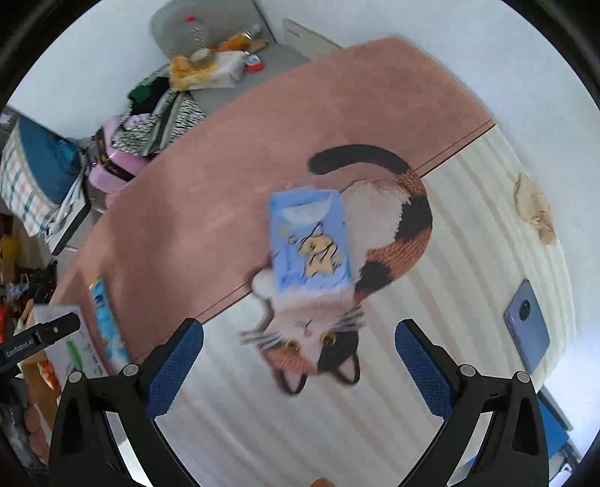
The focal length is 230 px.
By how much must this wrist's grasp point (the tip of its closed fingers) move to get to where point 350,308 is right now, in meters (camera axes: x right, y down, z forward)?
(0.051, 0.020, 0.098)

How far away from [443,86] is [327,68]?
0.187m

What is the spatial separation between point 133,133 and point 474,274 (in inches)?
39.66

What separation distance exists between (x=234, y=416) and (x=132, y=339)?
0.173 metres

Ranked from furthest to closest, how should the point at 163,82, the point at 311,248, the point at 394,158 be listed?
1. the point at 163,82
2. the point at 394,158
3. the point at 311,248

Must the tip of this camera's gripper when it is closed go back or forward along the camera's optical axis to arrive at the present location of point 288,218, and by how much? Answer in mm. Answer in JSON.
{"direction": "forward", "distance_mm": 77}

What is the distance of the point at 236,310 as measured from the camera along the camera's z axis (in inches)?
9.37

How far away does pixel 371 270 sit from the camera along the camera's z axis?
228 millimetres

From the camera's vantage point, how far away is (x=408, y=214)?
229mm

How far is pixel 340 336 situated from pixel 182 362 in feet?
0.574

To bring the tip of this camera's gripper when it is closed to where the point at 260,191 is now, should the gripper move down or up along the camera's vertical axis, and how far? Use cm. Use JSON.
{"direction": "up", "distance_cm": 10.4}

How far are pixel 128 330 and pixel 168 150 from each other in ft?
0.858

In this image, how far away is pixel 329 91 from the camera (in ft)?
0.833

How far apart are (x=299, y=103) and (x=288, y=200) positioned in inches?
6.11

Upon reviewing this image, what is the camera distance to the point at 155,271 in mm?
252

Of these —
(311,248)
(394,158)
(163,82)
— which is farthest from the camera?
(163,82)

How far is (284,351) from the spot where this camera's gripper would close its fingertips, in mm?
122

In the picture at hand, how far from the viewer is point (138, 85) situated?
0.573m

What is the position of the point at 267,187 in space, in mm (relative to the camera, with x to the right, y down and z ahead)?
(-34, -73, 248)

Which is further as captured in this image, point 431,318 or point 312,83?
point 312,83

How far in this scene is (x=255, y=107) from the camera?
262 millimetres

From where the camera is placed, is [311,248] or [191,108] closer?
[311,248]

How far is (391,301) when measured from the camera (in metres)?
0.223

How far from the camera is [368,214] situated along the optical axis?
23.4 centimetres

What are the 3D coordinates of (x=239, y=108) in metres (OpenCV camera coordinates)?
(-0.081, -0.197, 0.264)

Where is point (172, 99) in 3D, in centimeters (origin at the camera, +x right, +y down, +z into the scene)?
(-46.2, -56.4, 61.6)

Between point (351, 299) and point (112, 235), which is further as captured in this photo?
point (112, 235)
